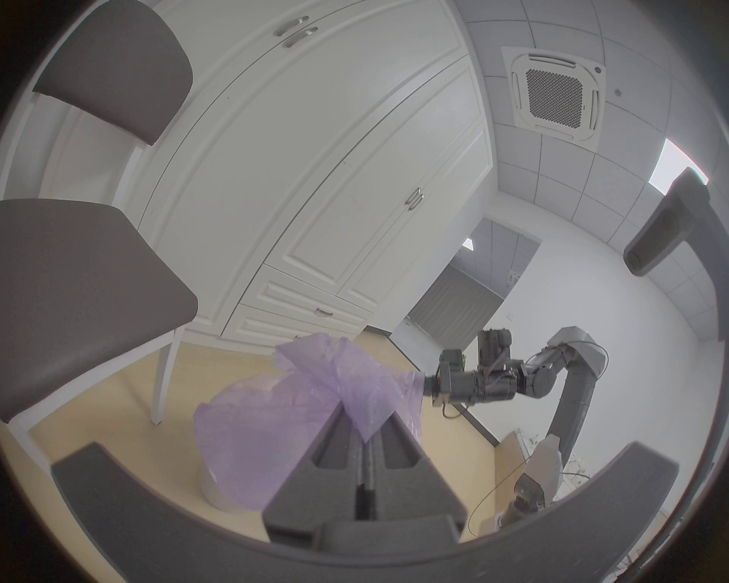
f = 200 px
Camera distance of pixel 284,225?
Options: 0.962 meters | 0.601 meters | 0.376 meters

0.601 meters

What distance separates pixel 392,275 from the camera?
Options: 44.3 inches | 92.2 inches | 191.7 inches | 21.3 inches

44.3 inches

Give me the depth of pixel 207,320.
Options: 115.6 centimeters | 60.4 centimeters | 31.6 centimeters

60.4 centimeters

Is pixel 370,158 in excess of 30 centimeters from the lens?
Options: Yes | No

Yes

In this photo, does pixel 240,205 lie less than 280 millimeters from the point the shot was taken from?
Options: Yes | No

No

